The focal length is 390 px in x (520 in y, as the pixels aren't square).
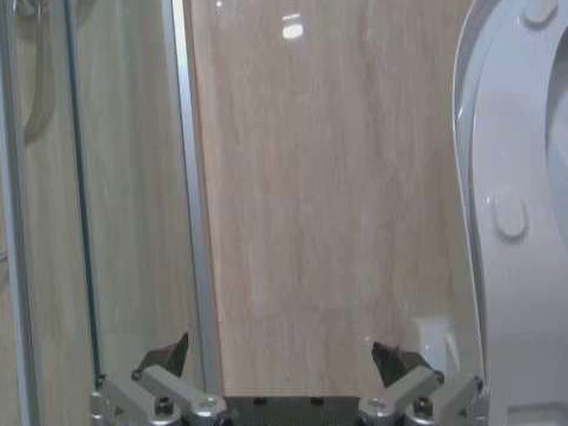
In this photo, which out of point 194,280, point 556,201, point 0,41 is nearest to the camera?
point 0,41

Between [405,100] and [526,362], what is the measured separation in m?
0.472

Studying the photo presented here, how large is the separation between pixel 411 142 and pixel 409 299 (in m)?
0.227

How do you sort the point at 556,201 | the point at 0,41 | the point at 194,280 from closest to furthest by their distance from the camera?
the point at 0,41 → the point at 556,201 → the point at 194,280

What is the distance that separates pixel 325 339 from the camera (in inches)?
29.13

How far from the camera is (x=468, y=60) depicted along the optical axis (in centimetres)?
51.5

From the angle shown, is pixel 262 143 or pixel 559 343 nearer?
pixel 559 343

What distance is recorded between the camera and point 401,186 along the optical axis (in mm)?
759

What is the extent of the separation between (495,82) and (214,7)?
22.53 inches

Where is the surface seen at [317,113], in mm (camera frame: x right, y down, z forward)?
(64, -150, 789)

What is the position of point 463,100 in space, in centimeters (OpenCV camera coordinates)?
(22.4, -10.6, 49.9)

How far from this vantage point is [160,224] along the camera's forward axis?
666 mm

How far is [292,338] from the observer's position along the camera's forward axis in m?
0.747

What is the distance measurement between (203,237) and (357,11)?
0.466 meters

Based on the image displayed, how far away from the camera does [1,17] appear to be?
1.141 ft

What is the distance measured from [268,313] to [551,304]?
0.477 metres

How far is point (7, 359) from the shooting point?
0.824m

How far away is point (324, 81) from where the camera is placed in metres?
0.793

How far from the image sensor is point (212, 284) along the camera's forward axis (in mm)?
775

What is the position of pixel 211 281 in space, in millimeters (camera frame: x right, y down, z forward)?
(-150, 104, 775)

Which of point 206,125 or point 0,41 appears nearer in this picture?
point 0,41

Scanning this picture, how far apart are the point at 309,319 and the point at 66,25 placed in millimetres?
537

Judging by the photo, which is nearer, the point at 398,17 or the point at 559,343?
the point at 559,343
